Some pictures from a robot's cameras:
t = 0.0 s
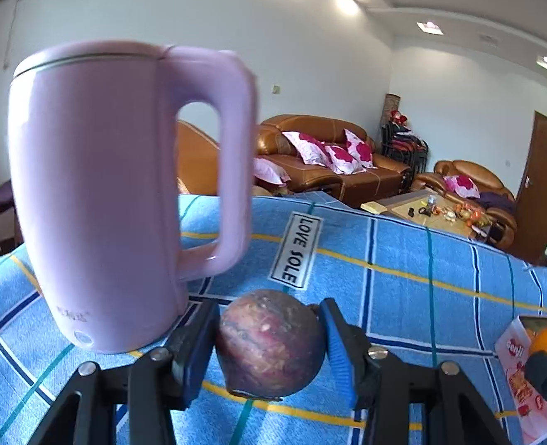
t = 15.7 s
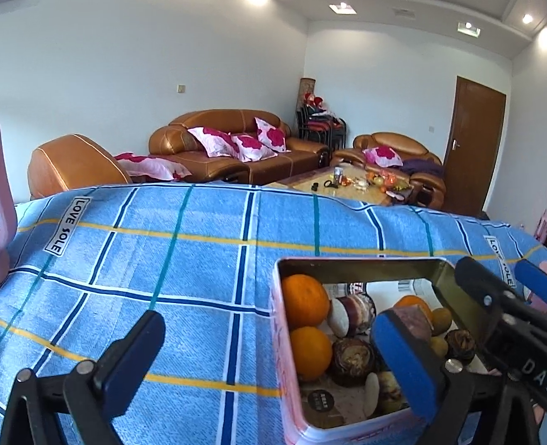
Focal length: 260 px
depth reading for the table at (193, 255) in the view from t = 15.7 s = 24.9 cm
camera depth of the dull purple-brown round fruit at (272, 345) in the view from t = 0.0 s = 8.4 cm
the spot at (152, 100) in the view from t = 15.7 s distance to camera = 204.4 cm
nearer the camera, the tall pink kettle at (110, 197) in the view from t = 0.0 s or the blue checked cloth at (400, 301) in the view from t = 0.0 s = The tall pink kettle
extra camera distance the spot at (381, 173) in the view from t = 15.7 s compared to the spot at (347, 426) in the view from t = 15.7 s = 199.0 cm
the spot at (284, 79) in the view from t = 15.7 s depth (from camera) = 361.2 cm
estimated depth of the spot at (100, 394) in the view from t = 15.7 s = 4.9 cm
